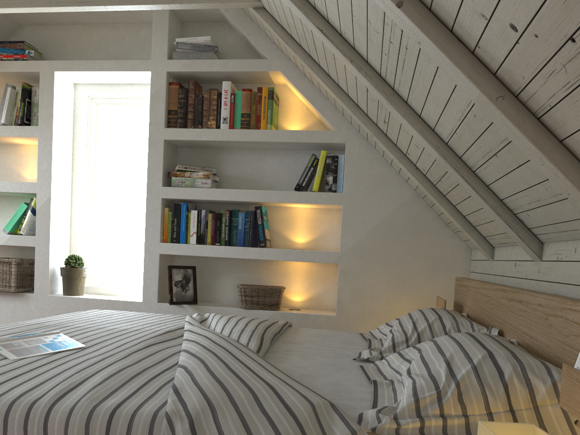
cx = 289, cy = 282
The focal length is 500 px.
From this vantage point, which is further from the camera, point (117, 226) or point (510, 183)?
point (117, 226)

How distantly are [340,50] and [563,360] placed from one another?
1.15m

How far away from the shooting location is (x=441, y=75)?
1198 mm

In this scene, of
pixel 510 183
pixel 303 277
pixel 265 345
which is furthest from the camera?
pixel 303 277

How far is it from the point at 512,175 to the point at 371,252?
1.39 m

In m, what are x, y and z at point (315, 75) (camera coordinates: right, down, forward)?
(0.11, -0.93, 2.24)

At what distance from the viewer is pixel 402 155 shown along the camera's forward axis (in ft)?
7.16

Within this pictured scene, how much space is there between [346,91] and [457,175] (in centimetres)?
82

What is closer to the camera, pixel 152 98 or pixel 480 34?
pixel 480 34

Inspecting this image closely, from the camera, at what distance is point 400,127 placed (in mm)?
1890

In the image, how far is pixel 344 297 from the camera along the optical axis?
273 cm

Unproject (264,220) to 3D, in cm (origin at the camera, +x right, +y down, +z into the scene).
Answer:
(-14, -35, 286)

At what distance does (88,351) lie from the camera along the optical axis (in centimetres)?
141

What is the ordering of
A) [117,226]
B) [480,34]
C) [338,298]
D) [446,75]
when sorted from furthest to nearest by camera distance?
[117,226], [338,298], [446,75], [480,34]

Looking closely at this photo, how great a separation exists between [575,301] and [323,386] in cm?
60

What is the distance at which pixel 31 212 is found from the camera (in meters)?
3.02

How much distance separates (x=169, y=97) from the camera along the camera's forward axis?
2869mm

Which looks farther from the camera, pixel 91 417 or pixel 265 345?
pixel 265 345

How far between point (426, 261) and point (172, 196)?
4.80 ft

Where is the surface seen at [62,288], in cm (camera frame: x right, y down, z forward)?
(-143, 4, 313)

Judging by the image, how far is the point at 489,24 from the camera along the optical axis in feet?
2.84

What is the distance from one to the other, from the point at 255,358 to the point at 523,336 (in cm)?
73

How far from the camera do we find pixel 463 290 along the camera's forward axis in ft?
7.29
